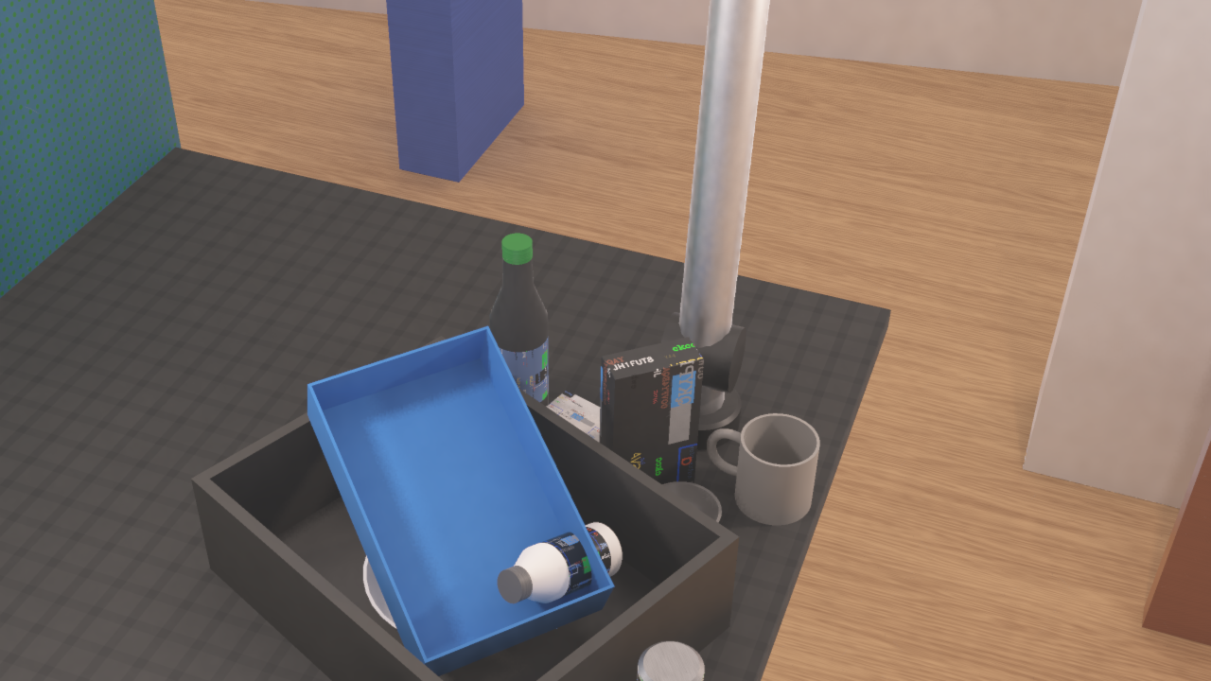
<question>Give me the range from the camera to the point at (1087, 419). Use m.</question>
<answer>2.8</answer>
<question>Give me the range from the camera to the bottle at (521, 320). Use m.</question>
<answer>1.5</answer>
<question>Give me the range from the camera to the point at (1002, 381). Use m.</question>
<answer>3.1</answer>
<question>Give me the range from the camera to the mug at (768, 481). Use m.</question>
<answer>1.5</answer>
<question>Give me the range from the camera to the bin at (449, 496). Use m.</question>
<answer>1.3</answer>
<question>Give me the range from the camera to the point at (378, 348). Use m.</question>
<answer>1.7</answer>
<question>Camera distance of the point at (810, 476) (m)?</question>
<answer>1.5</answer>
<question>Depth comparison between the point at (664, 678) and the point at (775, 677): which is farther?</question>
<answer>point at (775, 677)</answer>
